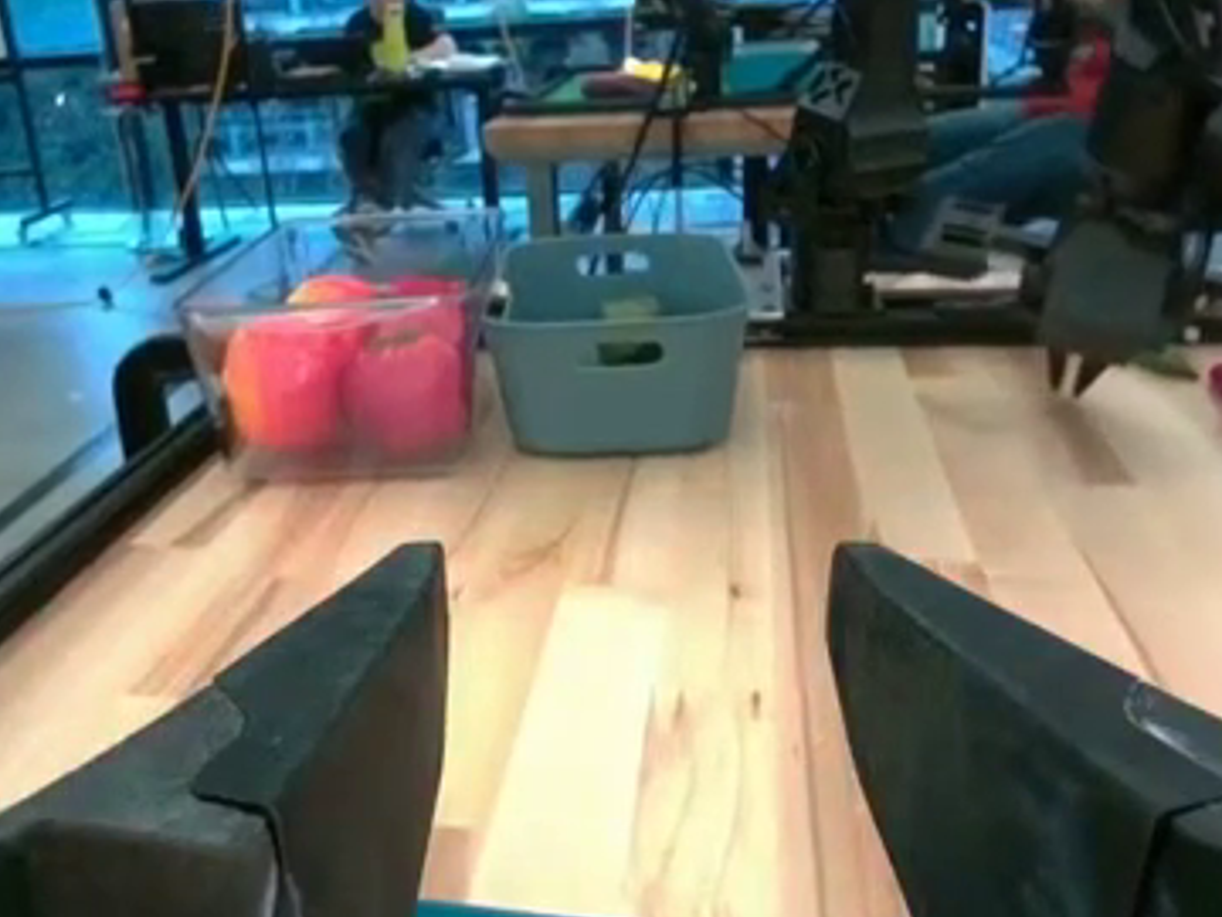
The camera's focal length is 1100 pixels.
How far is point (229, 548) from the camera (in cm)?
52.5
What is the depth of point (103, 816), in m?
0.06
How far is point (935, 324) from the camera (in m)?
0.73
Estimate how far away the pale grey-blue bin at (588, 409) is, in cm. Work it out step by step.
Actual size ≈ 13.0 cm
Edge pixels: (490, 344), (741, 344)
Size in the image = 741 - 490 = 251 px
Distance from the camera = focal length · actual size / size in the image = 1100 · 13.0 / 251 = 57.0 cm
